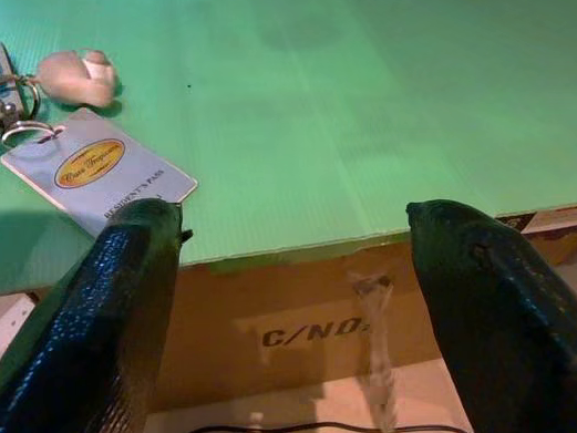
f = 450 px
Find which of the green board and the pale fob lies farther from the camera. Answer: the green board
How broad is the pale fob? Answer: about 2.5 centimetres
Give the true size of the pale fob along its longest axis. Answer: about 3.8 centimetres
